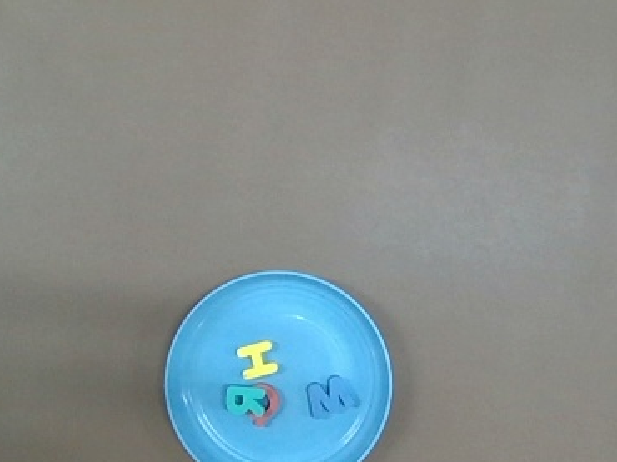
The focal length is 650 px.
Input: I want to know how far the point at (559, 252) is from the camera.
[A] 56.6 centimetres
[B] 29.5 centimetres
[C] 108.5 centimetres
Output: A
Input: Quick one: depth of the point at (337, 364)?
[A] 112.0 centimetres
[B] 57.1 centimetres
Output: B
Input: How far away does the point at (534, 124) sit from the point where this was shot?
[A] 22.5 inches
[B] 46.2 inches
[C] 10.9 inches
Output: A
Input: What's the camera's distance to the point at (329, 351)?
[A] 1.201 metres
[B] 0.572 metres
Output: B
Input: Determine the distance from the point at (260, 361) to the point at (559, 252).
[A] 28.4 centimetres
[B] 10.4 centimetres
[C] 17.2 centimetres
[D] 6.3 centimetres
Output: A
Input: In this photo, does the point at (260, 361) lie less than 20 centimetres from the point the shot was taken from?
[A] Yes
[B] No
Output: B
